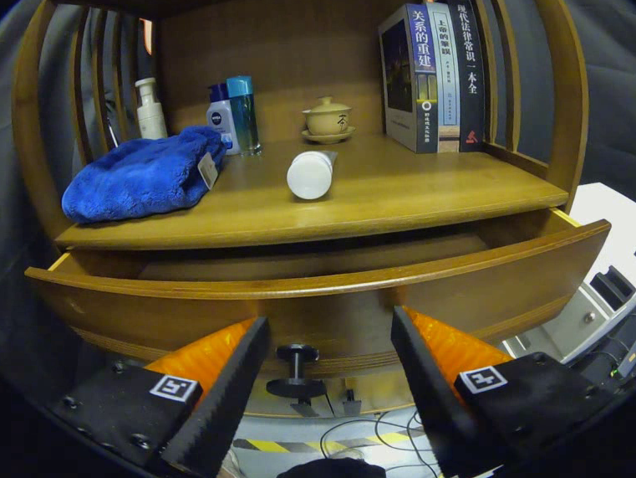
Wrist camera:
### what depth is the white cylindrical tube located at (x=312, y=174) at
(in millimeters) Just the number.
228

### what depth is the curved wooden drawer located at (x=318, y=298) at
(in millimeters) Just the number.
133

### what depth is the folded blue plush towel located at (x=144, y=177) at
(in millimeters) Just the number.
221

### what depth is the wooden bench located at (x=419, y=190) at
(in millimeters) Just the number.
242

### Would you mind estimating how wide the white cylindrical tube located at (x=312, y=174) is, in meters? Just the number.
0.038

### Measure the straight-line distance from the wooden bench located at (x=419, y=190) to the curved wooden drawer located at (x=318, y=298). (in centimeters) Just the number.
15.9

